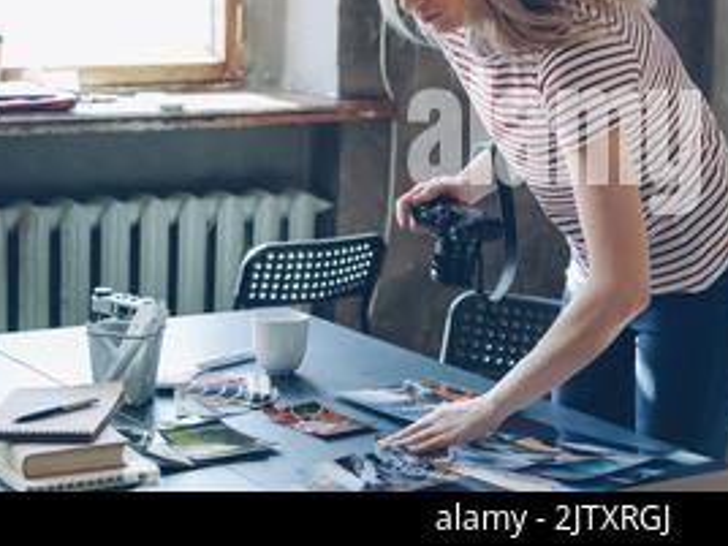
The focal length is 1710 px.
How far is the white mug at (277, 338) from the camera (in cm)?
231.4
